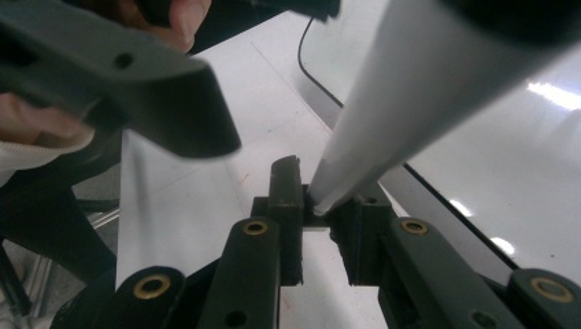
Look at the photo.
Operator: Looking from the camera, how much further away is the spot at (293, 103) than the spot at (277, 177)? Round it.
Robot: 21 cm.
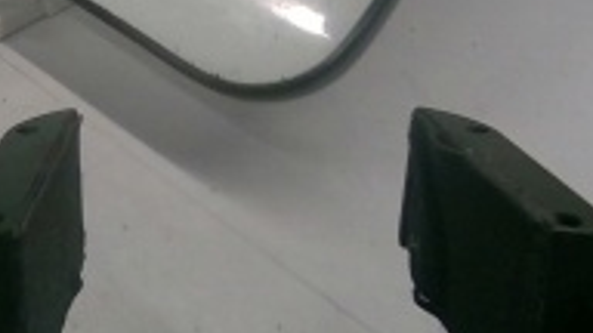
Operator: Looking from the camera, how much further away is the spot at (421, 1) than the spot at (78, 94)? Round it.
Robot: 6 cm.
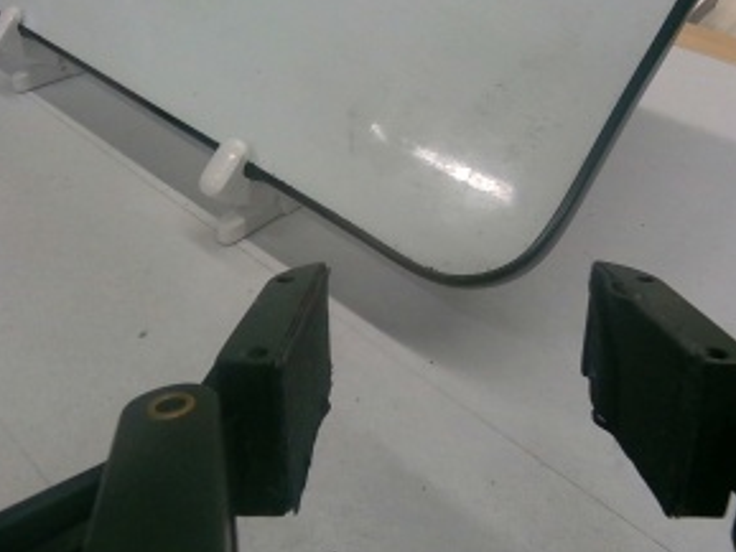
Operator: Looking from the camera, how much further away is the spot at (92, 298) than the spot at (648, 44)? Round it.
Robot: 6 cm.
